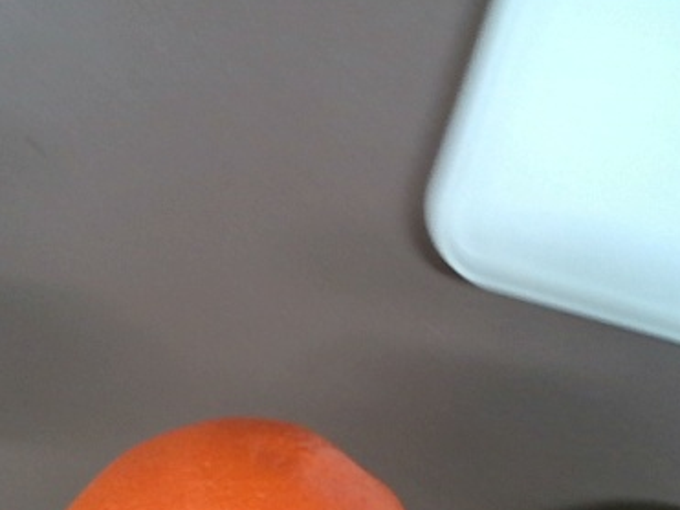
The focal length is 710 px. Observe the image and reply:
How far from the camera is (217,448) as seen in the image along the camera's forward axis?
0.131 meters

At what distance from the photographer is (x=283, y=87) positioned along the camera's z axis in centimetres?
30.1

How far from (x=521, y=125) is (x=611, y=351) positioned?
11.4 centimetres

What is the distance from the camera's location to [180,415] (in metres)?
0.322

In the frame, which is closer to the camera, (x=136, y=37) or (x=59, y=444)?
(x=136, y=37)

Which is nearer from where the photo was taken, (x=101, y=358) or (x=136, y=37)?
(x=136, y=37)

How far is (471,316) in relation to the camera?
32.7 cm

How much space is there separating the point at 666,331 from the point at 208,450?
0.265 metres

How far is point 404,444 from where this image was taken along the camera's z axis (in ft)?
1.101

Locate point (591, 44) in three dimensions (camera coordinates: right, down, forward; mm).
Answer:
(102, -85, 306)

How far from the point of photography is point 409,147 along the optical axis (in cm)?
31.1

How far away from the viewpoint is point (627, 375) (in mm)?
340

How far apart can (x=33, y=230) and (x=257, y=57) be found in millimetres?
121

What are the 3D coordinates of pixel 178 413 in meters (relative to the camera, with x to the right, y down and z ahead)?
(-0.075, 0.074, 0.322)

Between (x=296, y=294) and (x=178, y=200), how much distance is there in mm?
66

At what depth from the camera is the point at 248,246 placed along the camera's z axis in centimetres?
31.2

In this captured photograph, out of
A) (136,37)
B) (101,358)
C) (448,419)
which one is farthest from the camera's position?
(448,419)

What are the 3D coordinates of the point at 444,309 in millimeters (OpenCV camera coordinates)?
(47, 25, 326)

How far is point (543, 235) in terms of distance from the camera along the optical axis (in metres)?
0.317

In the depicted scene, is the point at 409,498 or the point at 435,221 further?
the point at 409,498

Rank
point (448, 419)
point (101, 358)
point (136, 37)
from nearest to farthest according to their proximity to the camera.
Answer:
point (136, 37), point (101, 358), point (448, 419)

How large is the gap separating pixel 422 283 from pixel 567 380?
85 mm

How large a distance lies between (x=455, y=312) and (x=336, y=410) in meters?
0.071
